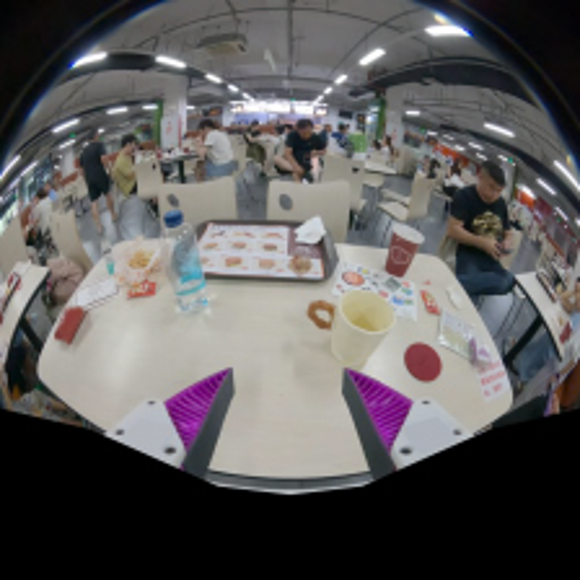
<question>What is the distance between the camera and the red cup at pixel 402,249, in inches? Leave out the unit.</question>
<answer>20.2</answer>
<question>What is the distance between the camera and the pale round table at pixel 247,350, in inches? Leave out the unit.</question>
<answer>14.8</answer>
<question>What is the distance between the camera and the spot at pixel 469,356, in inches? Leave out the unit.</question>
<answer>14.6</answer>
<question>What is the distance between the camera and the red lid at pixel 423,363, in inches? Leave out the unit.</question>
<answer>14.3</answer>
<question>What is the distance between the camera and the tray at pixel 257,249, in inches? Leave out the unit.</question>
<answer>23.6</answer>
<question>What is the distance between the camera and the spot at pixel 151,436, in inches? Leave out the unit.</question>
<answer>2.4</answer>
